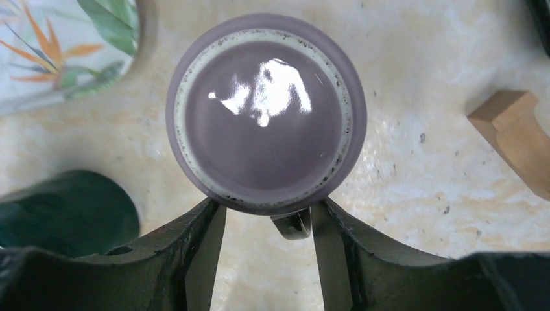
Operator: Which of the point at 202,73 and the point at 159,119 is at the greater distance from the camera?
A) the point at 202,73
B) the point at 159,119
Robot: B
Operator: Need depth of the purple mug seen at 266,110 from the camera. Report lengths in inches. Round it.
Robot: 4 in
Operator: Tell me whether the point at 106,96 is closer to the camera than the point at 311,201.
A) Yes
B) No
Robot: B
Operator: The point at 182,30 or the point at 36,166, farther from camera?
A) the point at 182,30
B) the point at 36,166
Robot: B
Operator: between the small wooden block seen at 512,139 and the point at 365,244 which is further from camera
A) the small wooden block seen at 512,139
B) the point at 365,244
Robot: A
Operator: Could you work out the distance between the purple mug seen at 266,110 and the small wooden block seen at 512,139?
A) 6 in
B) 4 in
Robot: A
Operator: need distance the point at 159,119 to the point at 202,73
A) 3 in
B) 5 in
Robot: B
